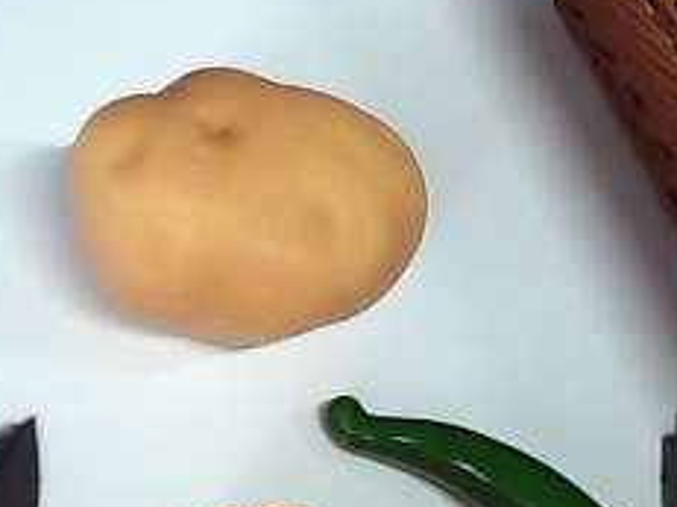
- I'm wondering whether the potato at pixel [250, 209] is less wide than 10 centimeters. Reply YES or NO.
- YES
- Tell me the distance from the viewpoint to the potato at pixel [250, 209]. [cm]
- 30.0 centimeters
